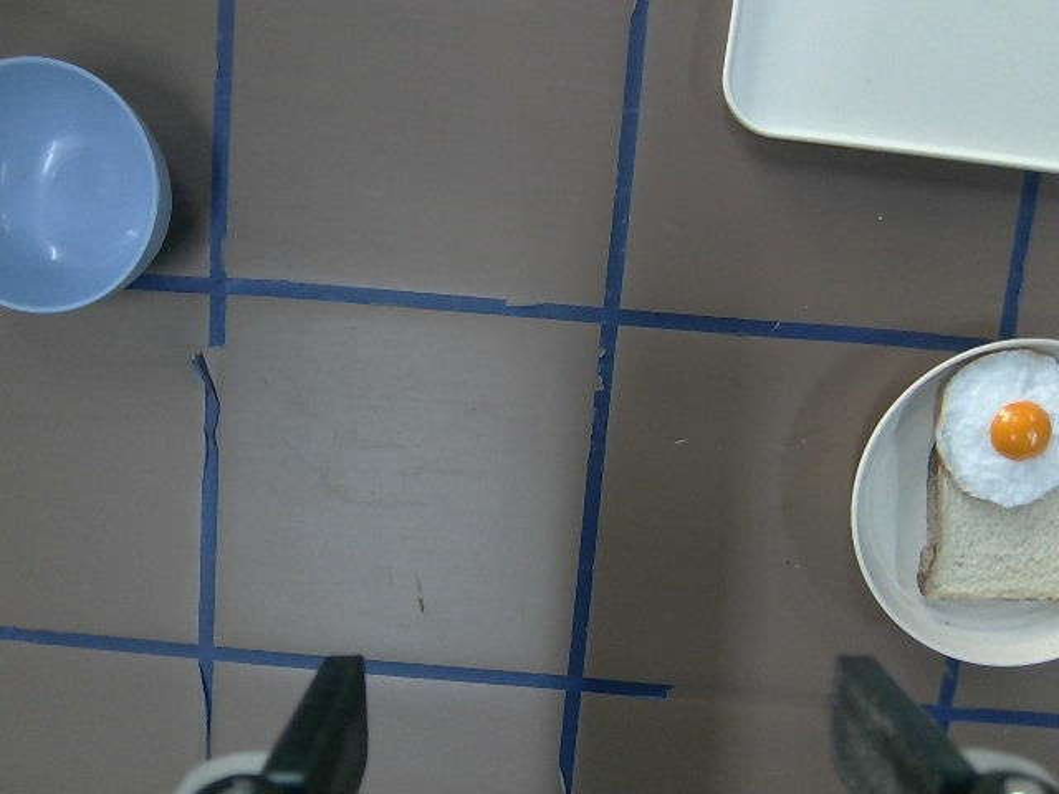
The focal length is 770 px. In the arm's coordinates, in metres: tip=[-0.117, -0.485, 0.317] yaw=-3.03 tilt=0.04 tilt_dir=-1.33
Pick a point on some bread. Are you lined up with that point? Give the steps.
Bread: pixel (987, 550)
Going straight down, the gripper lands at: (560, 453)
Gap right in the picture ≈ 0.254 m
Gap up in the picture ≈ -0.062 m
Picture right, in the arm's axes = (cos(yaw), sin(yaw)) = (cos(-3.03), sin(-3.03)) = (-0.994, -0.111)
Picture up, in the arm's axes = (-sin(yaw), cos(yaw)) = (0.111, -0.994)
Move = gap right * picture right + gap up * picture up = 0.254 * (-0.994, -0.111) + (-0.062) * (0.111, -0.994) = (-0.259, 0.033) m
Target = tip + move = (-0.117, -0.485) + (-0.259, 0.033) = (-0.376, -0.452) m
Distance to move = sqrt((-0.259)^2 + 0.033^2) = 0.261 m
Lined up (within 0.02 m)? 0.261 >= 0.02, so no
